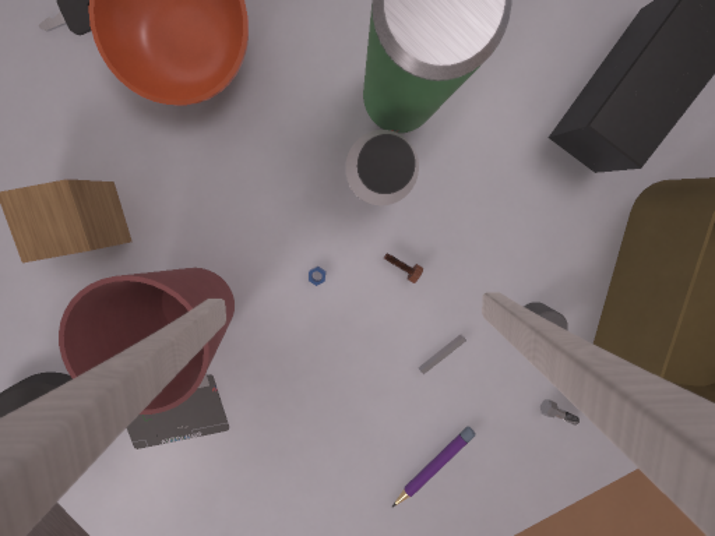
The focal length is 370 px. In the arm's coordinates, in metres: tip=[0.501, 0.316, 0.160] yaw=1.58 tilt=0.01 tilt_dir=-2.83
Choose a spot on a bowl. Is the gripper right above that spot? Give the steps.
Bowl: at (172, 45)
Where the gripper would land: (353, 255)
Offset right in the picture ≈ -0.124 m
Offset up in the picture ≈ 0.151 m
Picture right, in the arm's axes = (cos(yaw), sin(yaw)) = (cos(1.58), sin(1.58)) = (-0.009, 1.000)
Picture up, in the arm's axes = (-sin(yaw), cos(yaw)) = (-1.000, -0.009)
Move = offset right × picture right + offset up × picture up = -0.124 × (-0.009, 1.000) + 0.151 × (-1.000, -0.009) = (-0.150, -0.125) m
Goal = tip + move = (0.501, 0.316) + (-0.150, -0.125) = (0.351, 0.191) m
Length of the move = √((-0.150)² + (-0.125)²) = 0.195 m
Lined up (within 0.02 m)? 0.195 ≥ 0.02, so no
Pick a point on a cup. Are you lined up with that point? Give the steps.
Cup: at (137, 316)
Where the gripper would land: (353, 255)
Offset right in the picture ≈ -0.157 m
Offset up in the picture ≈ -0.037 m
Picture right, in the arm's axes = (cos(yaw), sin(yaw)) = (cos(1.58), sin(1.58)) = (-0.009, 1.000)
Picture up, in the arm's axes = (-sin(yaw), cos(yaw)) = (-1.000, -0.009)
Move = offset right × picture right + offset up × picture up = -0.157 × (-0.009, 1.000) + (-0.037) × (-1.000, -0.009) = (0.038, -0.157) m
Goal = tip + move = (0.501, 0.316) + (0.038, -0.157) = (0.539, 0.159) m
Length of the move = √(0.038² + (-0.157)²) = 0.162 m
Lined up (within 0.02 m)? 0.162 ≥ 0.02, so no
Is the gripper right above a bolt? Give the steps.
Bolt: at (407, 268)
Where the gripper would land: (353, 255)
Offset right in the picture ≈ 0.041 m
Offset up in the picture ≈ -0.009 m
Picture right, in the arm's axes = (cos(yaw), sin(yaw)) = (cos(1.58), sin(1.58)) = (-0.009, 1.000)
Picture up, in the arm's axes = (-sin(yaw), cos(yaw)) = (-1.000, -0.009)
Move = offset right × picture right + offset up × picture up = 0.041 × (-0.009, 1.000) + (-0.009) × (-1.000, -0.009) = (0.009, 0.041) m
Goal = tip + move = (0.501, 0.316) + (0.009, 0.041) = (0.510, 0.357) m
Length of the move = √(0.009² + 0.041²) = 0.042 m
Lined up (within 0.02 m)? 0.042 ≥ 0.02, so no
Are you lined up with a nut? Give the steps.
Nut: at (317, 270)
Where the gripper would land: (353, 255)
Offset right in the picture ≈ -0.028 m
Offset up in the picture ≈ -0.010 m
Picture right, in the arm's axes = (cos(yaw), sin(yaw)) = (cos(1.58), sin(1.58)) = (-0.009, 1.000)
Picture up, in the arm's axes = (-sin(yaw), cos(yaw)) = (-1.000, -0.009)
Move = offset right × picture right + offset up × picture up = -0.028 × (-0.009, 1.000) + (-0.010) × (-1.000, -0.009) = (0.010, -0.028) m
Goal = tip + move = (0.501, 0.316) + (0.010, -0.028) = (0.511, 0.288) m
Length of the move = √(0.010² + (-0.028)²) = 0.030 m
Lined up (within 0.02 m)? 0.030 ≥ 0.02, so no
